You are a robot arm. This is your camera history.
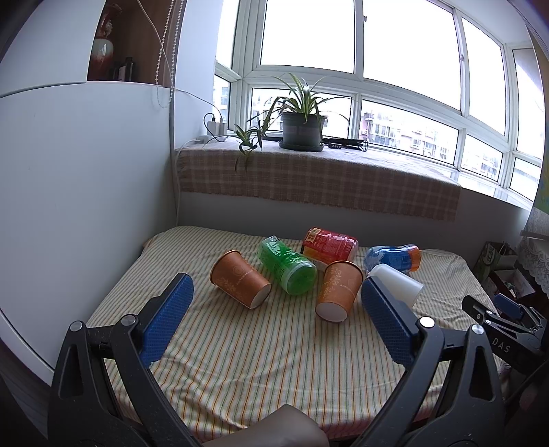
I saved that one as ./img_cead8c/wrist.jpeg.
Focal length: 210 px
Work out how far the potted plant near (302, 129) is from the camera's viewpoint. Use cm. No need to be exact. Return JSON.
{"result_cm": 59}
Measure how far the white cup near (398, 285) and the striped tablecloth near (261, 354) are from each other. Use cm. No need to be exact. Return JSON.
{"result_cm": 22}
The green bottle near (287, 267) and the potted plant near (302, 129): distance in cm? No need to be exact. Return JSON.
{"result_cm": 43}
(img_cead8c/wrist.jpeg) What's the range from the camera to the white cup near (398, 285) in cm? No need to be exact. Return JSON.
{"result_cm": 27}
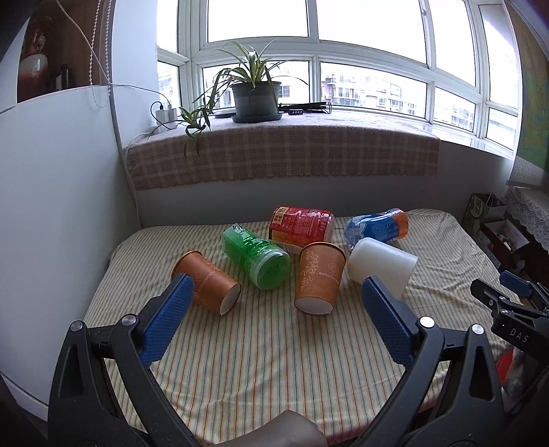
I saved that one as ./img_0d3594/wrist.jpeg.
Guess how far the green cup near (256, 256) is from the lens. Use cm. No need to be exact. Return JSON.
{"result_cm": 28}
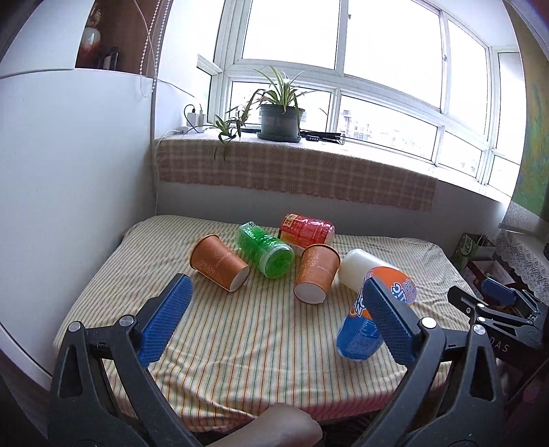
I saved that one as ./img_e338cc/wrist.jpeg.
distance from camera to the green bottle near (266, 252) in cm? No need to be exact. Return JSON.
{"result_cm": 33}
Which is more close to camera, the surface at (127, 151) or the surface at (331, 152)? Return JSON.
{"result": "surface at (127, 151)"}
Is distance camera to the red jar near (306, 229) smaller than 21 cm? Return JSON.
{"result": false}
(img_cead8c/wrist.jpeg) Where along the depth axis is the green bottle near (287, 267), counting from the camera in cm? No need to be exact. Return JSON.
{"result_cm": 33}
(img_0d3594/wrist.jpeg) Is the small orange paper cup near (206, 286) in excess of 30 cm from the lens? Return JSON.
{"result": false}
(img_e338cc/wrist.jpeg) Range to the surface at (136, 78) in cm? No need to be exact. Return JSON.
{"result_cm": 36}
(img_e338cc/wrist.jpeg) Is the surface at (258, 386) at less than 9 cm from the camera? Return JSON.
{"result": false}
